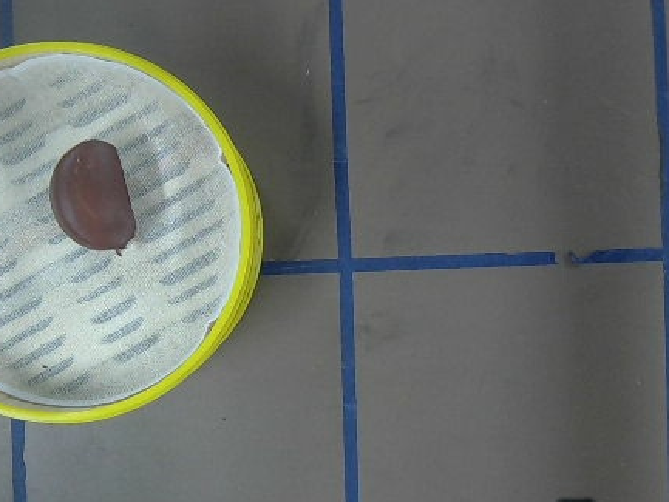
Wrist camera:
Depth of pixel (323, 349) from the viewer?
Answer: 525 mm
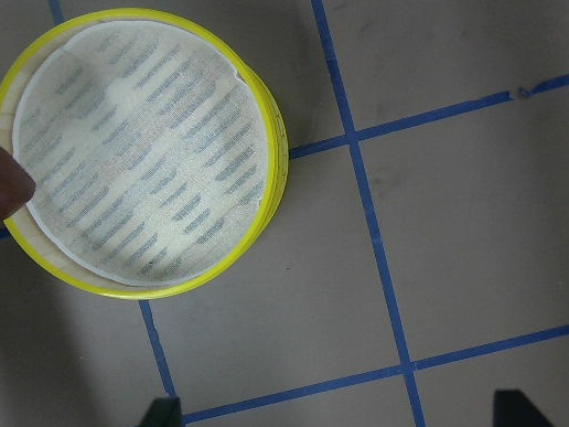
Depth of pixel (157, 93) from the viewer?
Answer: 420 mm
